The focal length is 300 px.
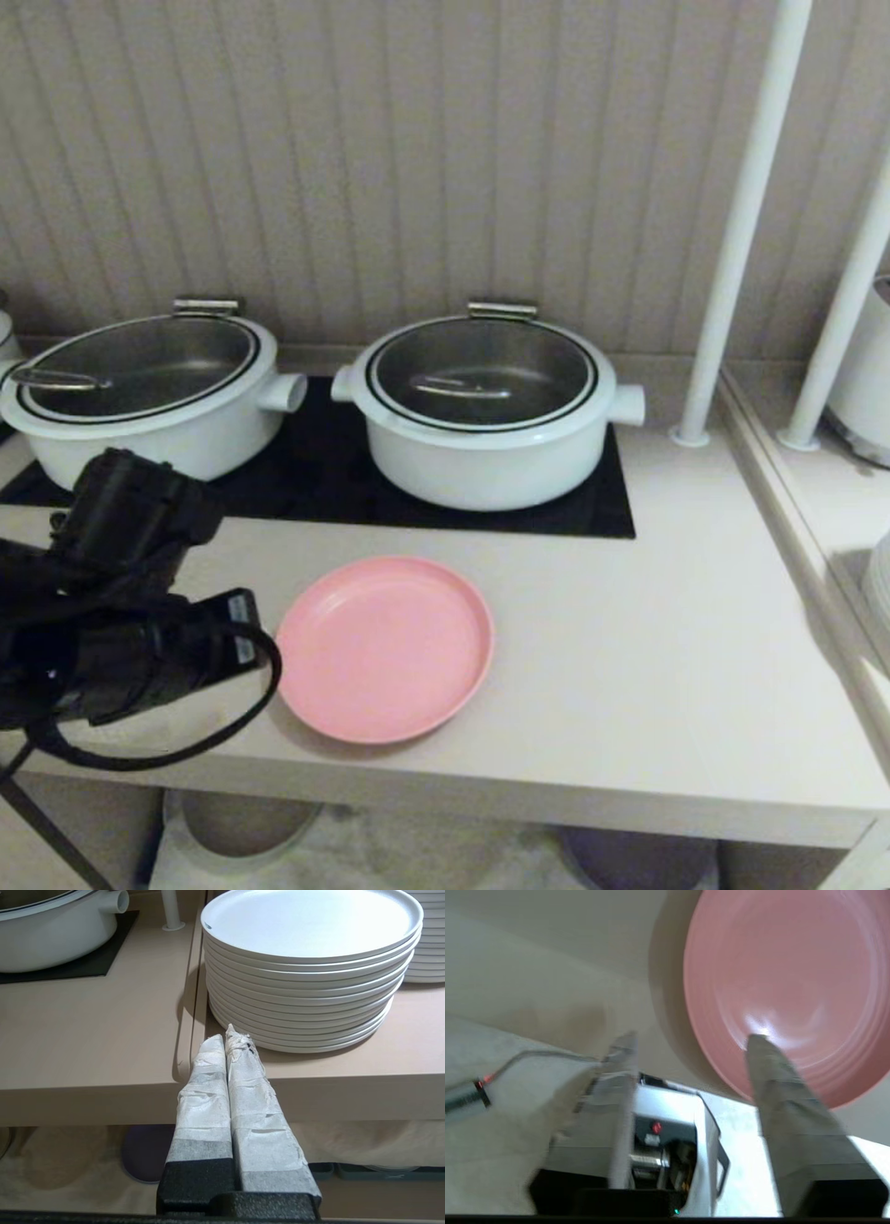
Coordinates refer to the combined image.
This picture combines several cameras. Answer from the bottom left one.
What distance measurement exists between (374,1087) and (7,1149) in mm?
866

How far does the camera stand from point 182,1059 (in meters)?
0.327

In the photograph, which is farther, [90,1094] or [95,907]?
[95,907]

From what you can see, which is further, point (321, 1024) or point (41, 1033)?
point (41, 1033)

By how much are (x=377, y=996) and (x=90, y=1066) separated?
13.21 inches

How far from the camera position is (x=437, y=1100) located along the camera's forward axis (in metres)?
0.354

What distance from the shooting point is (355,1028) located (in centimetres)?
34.0

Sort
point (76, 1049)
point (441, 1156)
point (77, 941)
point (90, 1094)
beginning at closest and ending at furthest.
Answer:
point (90, 1094) < point (76, 1049) < point (77, 941) < point (441, 1156)

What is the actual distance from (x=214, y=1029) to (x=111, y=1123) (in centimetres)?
17.6

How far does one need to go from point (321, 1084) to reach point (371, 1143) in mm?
350

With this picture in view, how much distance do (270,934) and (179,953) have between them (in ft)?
0.997

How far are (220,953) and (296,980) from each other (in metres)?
0.085

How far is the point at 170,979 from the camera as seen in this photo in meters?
0.503

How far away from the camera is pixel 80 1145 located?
74.1cm

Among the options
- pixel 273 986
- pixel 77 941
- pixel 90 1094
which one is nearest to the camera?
pixel 273 986

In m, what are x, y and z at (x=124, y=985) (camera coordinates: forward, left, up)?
(0.503, 0.170, 0.124)

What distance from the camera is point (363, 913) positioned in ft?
1.122

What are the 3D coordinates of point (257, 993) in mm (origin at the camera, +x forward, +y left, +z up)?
(303, -34, 63)

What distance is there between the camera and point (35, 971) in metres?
0.555

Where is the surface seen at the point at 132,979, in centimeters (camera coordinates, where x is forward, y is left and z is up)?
(51.4, 16.1, 13.6)

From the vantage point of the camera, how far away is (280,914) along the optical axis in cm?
35.4

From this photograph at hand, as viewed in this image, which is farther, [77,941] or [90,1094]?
[77,941]

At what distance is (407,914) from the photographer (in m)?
0.333
